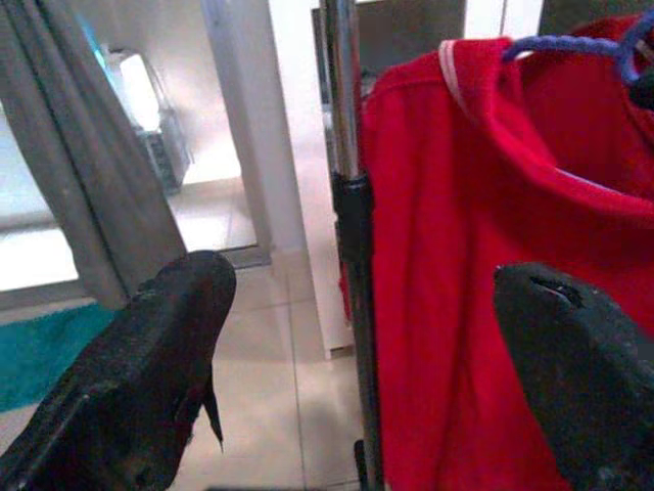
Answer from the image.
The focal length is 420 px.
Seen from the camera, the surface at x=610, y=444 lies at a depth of 6 cm.
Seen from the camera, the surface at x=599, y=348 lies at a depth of 7 cm.
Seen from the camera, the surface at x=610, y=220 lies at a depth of 22 cm.
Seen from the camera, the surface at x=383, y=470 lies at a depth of 51 cm.
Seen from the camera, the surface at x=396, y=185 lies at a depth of 32 cm.
